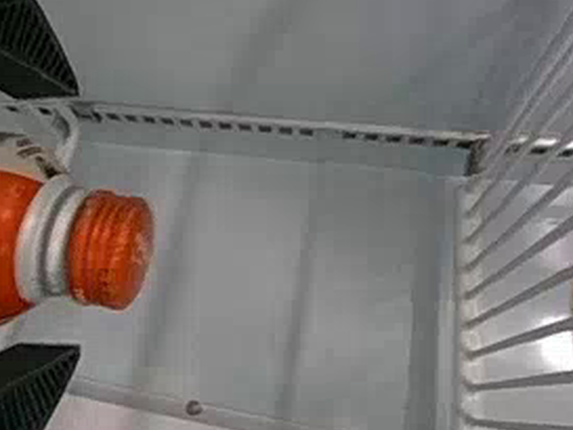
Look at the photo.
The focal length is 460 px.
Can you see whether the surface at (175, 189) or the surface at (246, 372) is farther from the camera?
The surface at (175, 189)
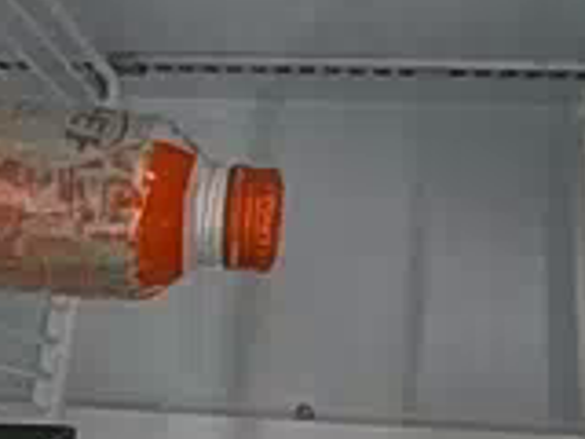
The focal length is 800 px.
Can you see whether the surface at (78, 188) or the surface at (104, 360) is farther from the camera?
The surface at (104, 360)
